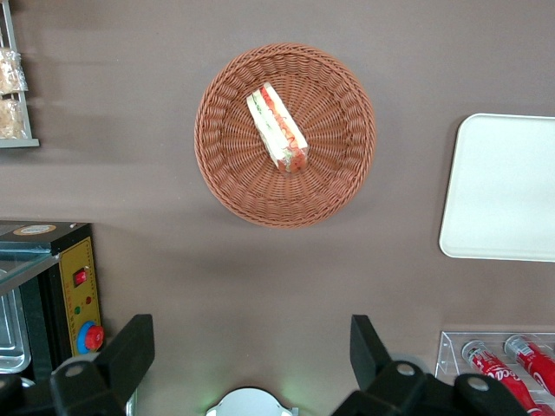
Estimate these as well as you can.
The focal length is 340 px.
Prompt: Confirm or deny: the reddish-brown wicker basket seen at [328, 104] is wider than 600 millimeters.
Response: nope

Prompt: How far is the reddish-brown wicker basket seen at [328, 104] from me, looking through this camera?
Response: approximately 572 millimeters

